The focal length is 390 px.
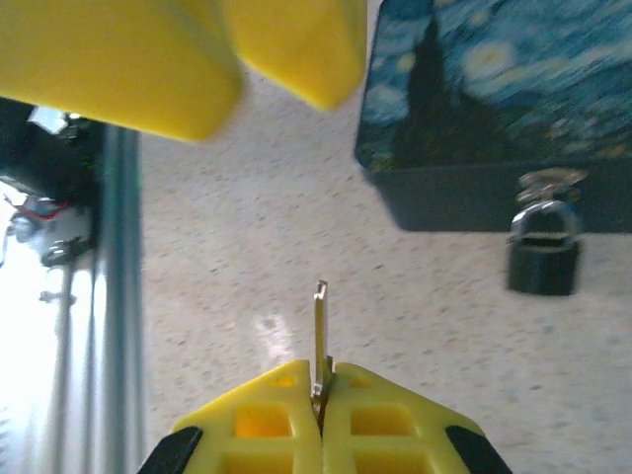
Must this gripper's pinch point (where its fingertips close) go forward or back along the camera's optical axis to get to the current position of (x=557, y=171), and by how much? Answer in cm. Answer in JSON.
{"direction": "forward", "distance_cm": 6.2}

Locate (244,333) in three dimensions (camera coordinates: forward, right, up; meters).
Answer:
(0.266, -0.050, -0.063)

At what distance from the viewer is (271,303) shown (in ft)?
0.87

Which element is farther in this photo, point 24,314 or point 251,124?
point 24,314

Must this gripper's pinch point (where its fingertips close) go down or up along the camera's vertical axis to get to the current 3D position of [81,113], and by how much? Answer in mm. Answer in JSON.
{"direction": "up", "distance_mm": 54}

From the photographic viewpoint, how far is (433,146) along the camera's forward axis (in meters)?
0.18

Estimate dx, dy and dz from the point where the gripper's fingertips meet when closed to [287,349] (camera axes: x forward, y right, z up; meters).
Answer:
(0.155, -0.020, -0.035)

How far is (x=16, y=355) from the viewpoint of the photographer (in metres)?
0.36

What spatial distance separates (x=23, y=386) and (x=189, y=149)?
10.10 inches

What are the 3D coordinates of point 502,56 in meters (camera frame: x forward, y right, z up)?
(0.179, 0.087, 0.086)

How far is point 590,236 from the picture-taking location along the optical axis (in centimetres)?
20.3

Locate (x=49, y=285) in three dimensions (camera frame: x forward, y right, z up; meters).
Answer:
(0.376, -0.263, -0.044)

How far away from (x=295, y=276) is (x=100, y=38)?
0.22 meters

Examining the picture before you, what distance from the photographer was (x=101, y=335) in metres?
0.32

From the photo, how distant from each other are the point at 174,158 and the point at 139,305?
0.484 ft

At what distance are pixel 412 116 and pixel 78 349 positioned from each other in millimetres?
323

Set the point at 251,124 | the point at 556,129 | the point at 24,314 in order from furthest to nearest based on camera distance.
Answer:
the point at 24,314, the point at 251,124, the point at 556,129

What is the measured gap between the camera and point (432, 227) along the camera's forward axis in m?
0.23

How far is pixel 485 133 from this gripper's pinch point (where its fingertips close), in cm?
13.2

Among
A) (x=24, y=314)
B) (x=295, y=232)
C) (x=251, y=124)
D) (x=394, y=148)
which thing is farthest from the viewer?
(x=24, y=314)

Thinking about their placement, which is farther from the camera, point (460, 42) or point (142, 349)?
point (142, 349)

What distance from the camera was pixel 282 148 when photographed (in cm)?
32.2

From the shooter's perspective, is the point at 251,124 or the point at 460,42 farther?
the point at 251,124

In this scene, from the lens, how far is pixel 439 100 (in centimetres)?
18.4

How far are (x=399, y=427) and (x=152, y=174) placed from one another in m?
0.37

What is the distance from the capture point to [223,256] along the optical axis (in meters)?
0.30

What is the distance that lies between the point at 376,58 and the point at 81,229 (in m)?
0.33
